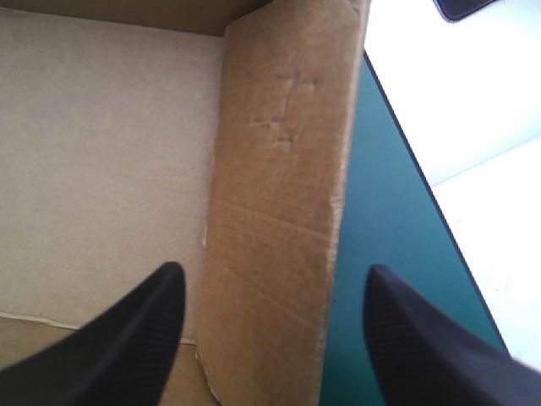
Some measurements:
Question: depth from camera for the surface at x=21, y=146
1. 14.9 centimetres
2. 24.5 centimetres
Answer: 2. 24.5 centimetres

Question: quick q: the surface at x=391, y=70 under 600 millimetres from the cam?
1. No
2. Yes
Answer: 2. Yes

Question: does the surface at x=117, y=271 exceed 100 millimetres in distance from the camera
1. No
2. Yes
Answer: 2. Yes

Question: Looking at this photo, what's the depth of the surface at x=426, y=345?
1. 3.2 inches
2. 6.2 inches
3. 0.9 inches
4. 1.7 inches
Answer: 1. 3.2 inches

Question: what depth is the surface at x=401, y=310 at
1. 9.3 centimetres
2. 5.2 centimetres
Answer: 1. 9.3 centimetres

